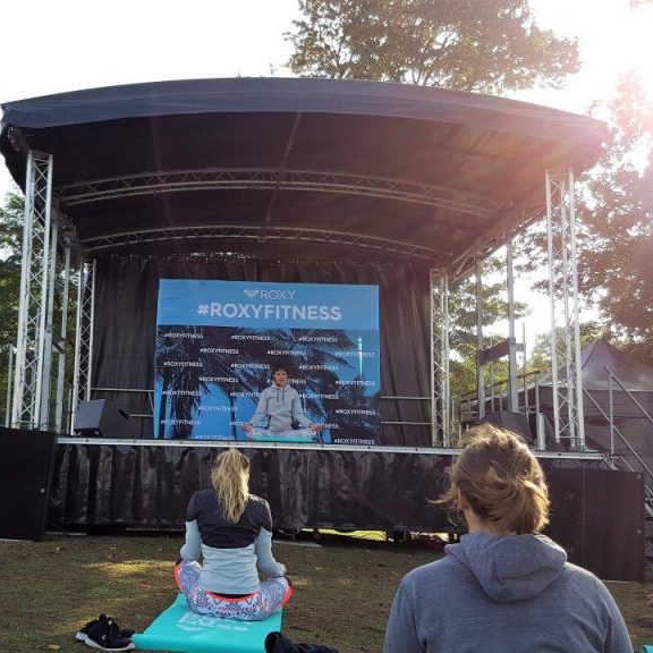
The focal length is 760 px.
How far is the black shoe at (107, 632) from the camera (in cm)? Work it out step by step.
Opposite edges: (80, 631), (133, 649)
True size across the view ~ 30.9 cm
Size in the image = sqrt((133 - 80)**2 + (649 - 631)**2) = 56 px
Distance = focal length * true size / size in the image = 760 * 30.9 / 56 = 419.4 cm
